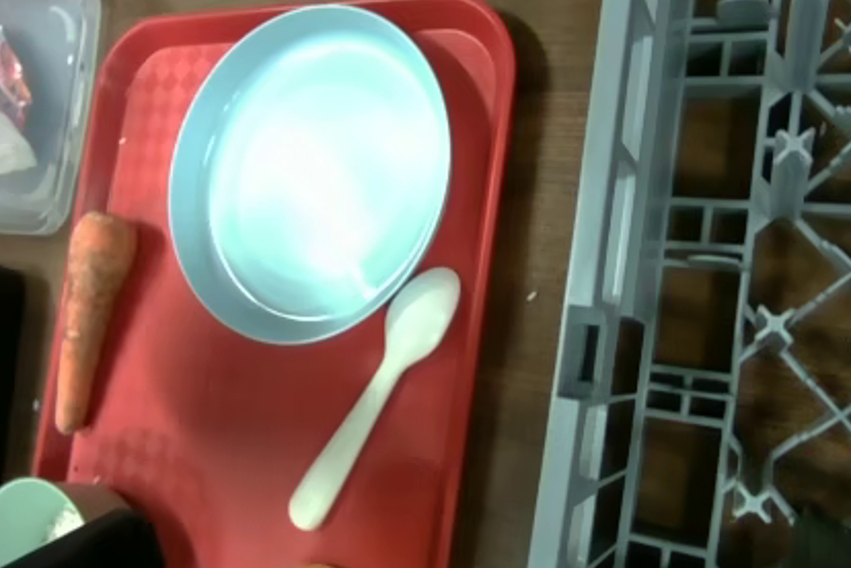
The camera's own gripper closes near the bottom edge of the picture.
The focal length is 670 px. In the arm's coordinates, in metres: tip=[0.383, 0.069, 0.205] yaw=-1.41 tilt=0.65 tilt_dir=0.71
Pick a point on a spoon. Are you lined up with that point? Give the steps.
Spoon: at (422, 309)
Going straight down, the gripper lands at: (651, 432)
Error right in the picture ≈ -0.108 m
Error up in the picture ≈ 0.057 m
Picture right, in the arm's axes = (cos(yaw), sin(yaw)) = (cos(-1.41), sin(-1.41)) = (0.160, -0.987)
Picture up, in the arm's axes = (-sin(yaw), cos(yaw)) = (0.987, 0.160)
Move = error right · picture right + error up · picture up = -0.108 · (0.160, -0.987) + 0.057 · (0.987, 0.160) = (0.039, 0.116) m
Target = tip + move = (0.383, 0.069) + (0.039, 0.116) = (0.422, 0.185) m
Length of the move = √(0.039² + 0.116²) = 0.122 m
Lined up (within 0.02 m)? 0.122 ≥ 0.02, so no
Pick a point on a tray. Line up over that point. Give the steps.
Tray: at (220, 406)
Going straight down, the gripper lands at: (651, 432)
Error right in the picture ≈ -0.245 m
Error up in the picture ≈ 0.005 m
Picture right, in the arm's axes = (cos(yaw), sin(yaw)) = (cos(-1.41), sin(-1.41)) = (0.160, -0.987)
Picture up, in the arm's axes = (-sin(yaw), cos(yaw)) = (0.987, 0.160)
Move = error right · picture right + error up · picture up = -0.245 · (0.160, -0.987) + 0.005 · (0.987, 0.160) = (-0.034, 0.243) m
Target = tip + move = (0.383, 0.069) + (-0.034, 0.243) = (0.349, 0.312) m
Length of the move = √((-0.034)² + 0.243²) = 0.245 m
Lined up to begin with (within 0.02 m)? 0.245 ≥ 0.02, so no
